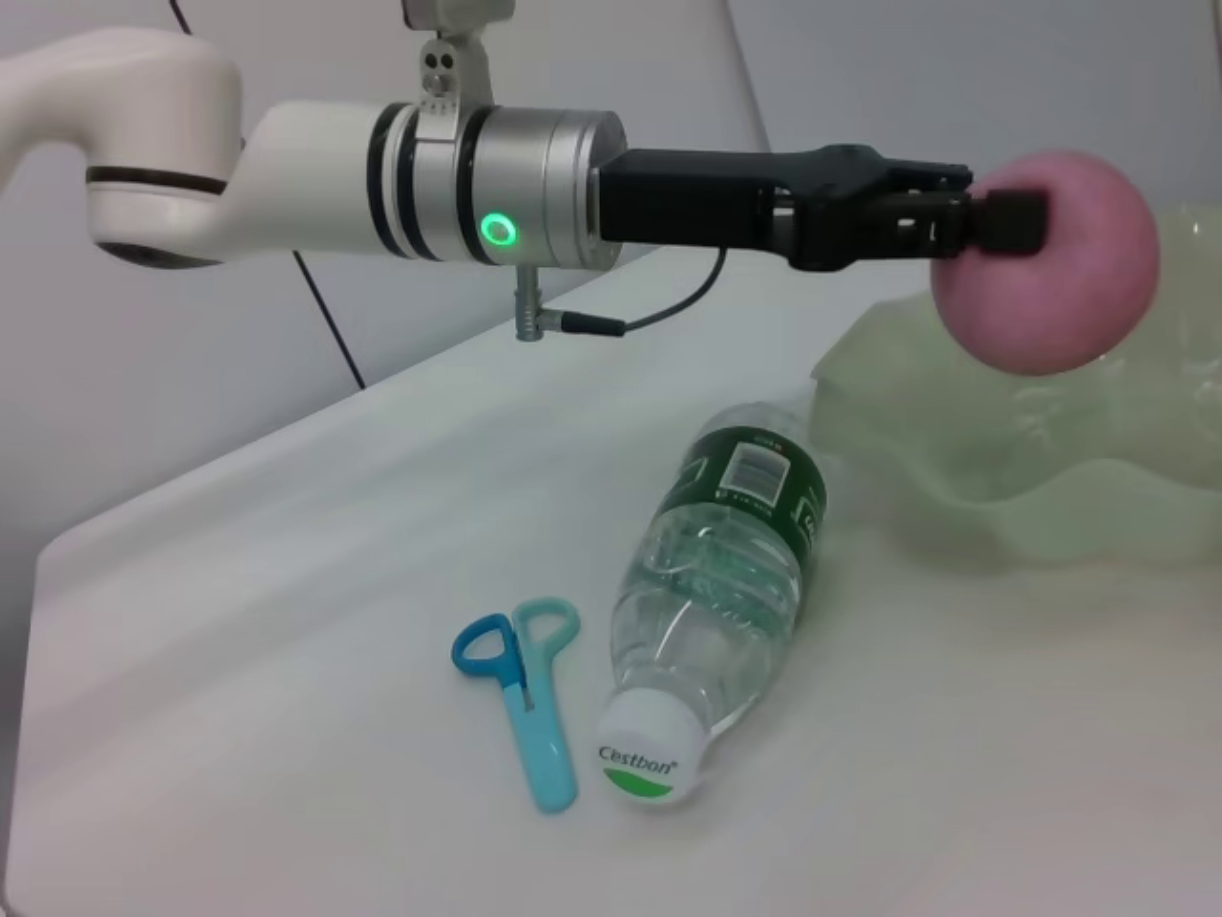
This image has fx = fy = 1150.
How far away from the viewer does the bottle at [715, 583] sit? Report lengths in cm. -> 37.4 centimetres, roughly.
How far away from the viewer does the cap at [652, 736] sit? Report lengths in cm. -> 33.1 centimetres, roughly.
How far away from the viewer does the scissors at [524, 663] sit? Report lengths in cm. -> 44.4 centimetres, roughly.
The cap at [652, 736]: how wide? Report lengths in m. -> Close to 0.030 metres.
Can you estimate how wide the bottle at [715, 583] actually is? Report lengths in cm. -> About 5.8 centimetres.
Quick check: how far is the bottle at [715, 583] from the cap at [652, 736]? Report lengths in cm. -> They're about 6.2 centimetres apart.
